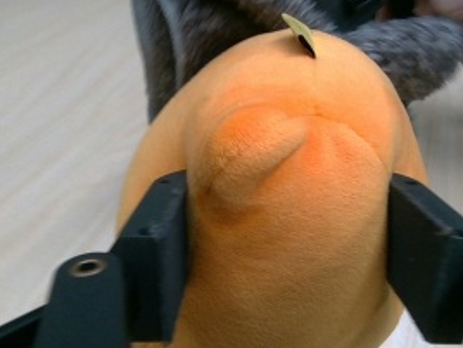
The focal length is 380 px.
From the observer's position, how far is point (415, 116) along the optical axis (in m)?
0.293

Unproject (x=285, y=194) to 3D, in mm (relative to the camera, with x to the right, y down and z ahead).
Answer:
(11, 4, 78)

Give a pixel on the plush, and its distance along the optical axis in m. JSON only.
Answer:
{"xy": [282, 206], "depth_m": 0.078}

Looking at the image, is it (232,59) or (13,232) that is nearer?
(232,59)

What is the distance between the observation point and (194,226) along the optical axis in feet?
0.283

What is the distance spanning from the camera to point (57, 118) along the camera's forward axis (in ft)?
0.930

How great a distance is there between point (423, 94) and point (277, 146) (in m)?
0.115

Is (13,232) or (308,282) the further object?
(13,232)

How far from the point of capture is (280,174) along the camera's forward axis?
7.8 cm

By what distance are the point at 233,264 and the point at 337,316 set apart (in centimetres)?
2.6

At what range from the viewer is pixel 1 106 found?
0.968ft

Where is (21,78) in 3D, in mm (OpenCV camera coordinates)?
(-178, -81, 325)

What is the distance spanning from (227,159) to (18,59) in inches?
13.78

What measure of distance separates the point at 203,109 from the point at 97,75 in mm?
273

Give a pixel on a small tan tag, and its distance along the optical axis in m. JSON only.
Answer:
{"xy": [301, 31], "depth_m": 0.096}

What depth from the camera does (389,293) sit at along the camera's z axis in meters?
0.093

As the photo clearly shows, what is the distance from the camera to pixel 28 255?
0.646 feet

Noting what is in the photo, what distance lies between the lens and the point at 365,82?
0.090 meters

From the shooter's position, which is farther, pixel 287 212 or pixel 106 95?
pixel 106 95
